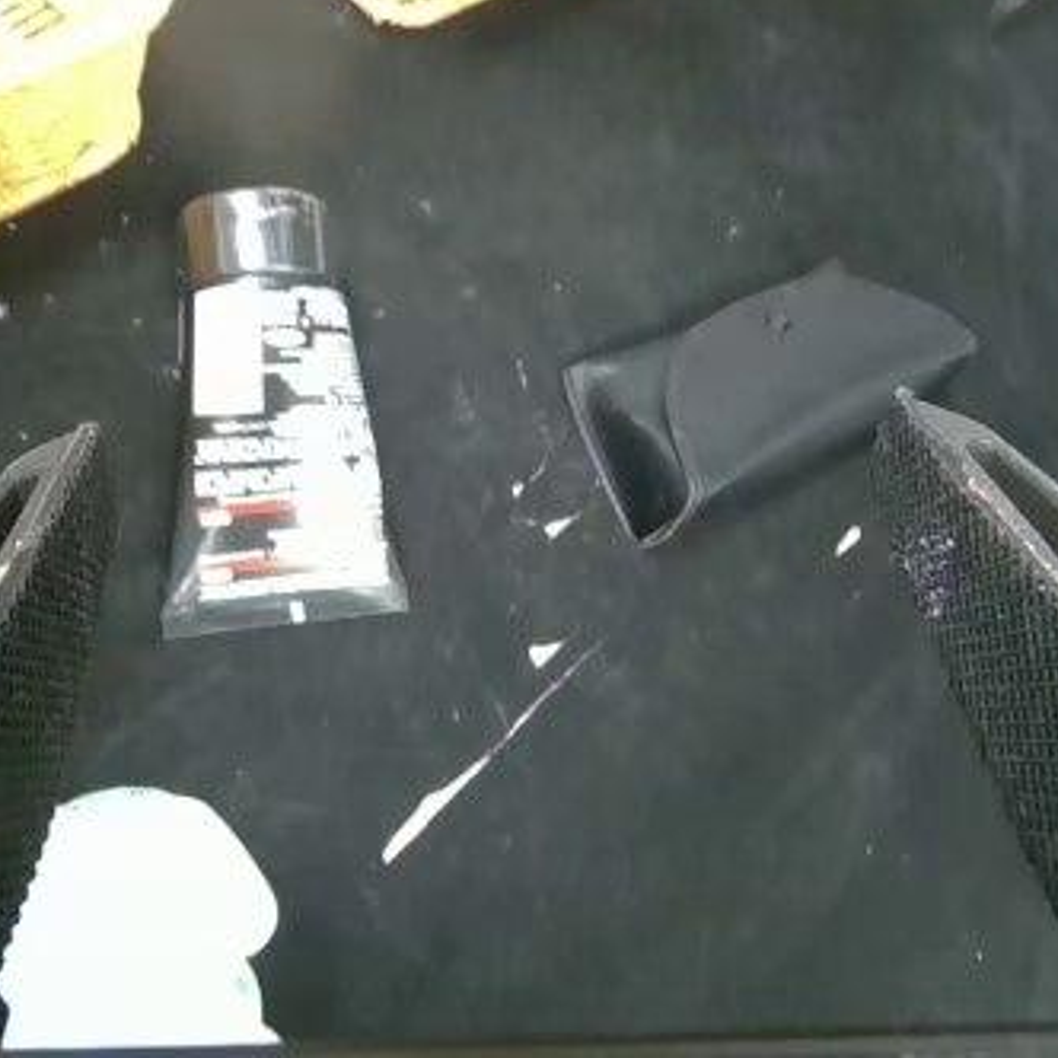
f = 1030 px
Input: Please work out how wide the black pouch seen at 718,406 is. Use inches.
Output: 2.7 inches.
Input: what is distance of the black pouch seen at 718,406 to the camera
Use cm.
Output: 37.7 centimetres.
